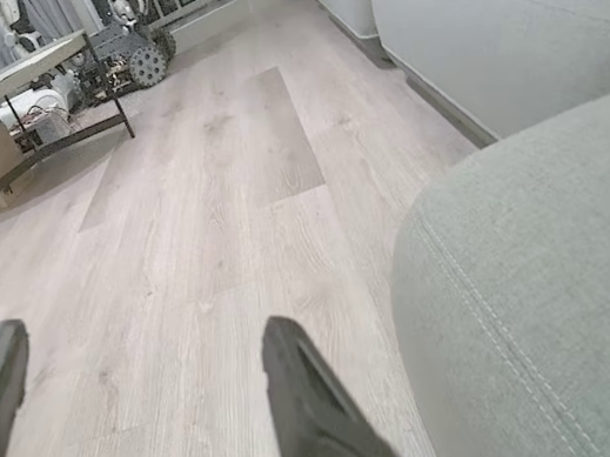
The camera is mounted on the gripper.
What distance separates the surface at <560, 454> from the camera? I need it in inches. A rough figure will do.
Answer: Roughly 12 inches
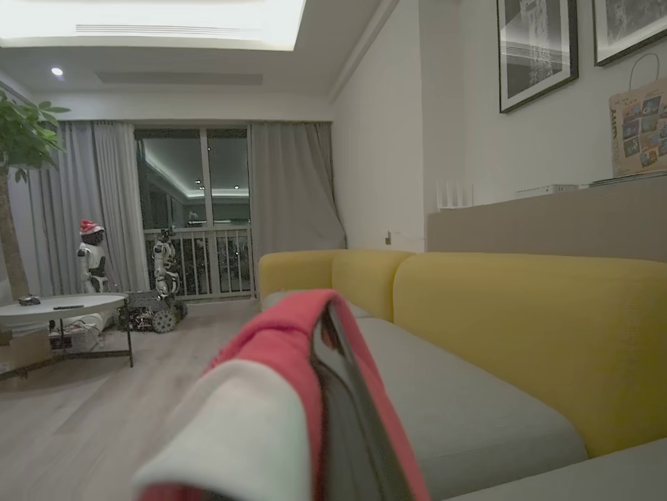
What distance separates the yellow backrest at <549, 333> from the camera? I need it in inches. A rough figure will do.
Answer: Roughly 36 inches
